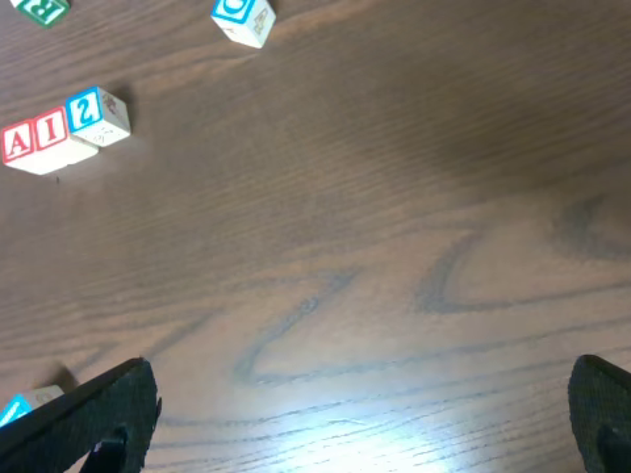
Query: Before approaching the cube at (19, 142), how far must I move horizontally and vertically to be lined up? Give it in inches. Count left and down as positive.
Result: (10.1, -0.1)
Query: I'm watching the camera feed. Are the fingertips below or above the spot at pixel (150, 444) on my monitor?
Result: above
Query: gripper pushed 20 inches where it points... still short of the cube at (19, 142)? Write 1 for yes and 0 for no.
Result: 0
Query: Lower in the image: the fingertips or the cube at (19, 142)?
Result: the fingertips
